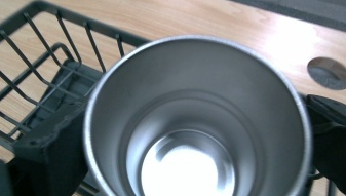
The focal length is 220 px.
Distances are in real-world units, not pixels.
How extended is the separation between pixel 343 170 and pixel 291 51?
0.792 ft

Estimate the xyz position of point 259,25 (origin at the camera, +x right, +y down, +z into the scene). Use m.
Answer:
(0.119, -0.099, 0.299)

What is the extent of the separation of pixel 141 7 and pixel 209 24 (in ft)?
0.344

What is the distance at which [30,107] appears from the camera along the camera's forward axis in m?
0.235

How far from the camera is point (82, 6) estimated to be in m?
0.329

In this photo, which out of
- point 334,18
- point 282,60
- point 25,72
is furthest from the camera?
point 334,18

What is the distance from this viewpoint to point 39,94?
0.245 meters

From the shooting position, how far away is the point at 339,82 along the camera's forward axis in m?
0.245

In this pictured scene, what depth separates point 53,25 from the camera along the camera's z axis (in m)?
0.308

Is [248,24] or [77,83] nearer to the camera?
[77,83]

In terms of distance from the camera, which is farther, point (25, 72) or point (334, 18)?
point (334, 18)

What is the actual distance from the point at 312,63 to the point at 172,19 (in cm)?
18.9

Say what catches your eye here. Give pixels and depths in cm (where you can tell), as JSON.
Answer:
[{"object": "basket", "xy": [27, 44], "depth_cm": 28.6}, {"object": "shiny steel cup", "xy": [195, 136]}]

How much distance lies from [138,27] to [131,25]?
0.44 inches

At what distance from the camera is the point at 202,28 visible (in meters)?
0.299

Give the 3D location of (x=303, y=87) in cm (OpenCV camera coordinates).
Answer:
(14.5, -1.1, 24.1)

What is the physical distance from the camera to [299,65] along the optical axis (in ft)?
0.851

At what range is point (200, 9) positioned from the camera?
12.63 inches
